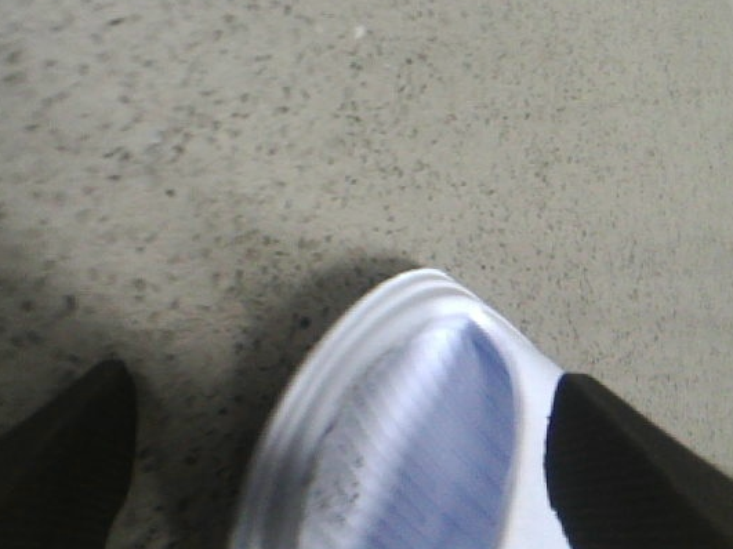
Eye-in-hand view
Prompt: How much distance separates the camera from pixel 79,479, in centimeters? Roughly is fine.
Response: Roughly 9 centimeters.

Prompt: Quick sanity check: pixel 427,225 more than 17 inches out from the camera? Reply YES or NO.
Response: NO

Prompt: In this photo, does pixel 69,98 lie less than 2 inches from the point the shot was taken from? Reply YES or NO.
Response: NO

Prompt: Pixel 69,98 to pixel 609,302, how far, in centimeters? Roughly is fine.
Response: 22 centimeters

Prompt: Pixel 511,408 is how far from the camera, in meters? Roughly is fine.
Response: Maybe 0.16 meters.

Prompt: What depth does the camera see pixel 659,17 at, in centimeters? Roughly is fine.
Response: Estimated at 30 centimeters.

